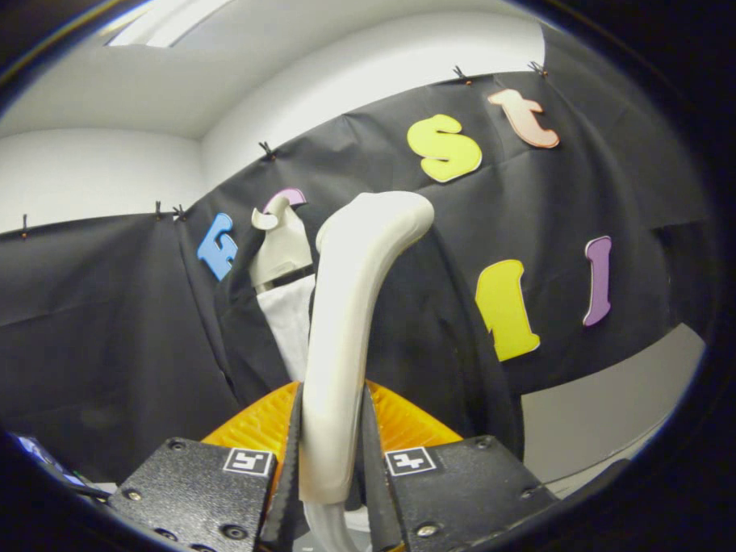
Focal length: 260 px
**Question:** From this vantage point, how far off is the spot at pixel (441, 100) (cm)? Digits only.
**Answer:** 64.5

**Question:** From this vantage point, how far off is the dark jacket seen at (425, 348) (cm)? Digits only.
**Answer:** 28.0

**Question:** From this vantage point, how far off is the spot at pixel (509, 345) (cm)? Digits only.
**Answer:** 62.5

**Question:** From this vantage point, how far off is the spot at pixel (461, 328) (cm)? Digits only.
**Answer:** 27.7

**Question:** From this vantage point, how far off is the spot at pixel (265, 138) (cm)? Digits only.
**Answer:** 141.0

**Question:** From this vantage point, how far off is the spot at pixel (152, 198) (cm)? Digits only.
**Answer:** 120.7

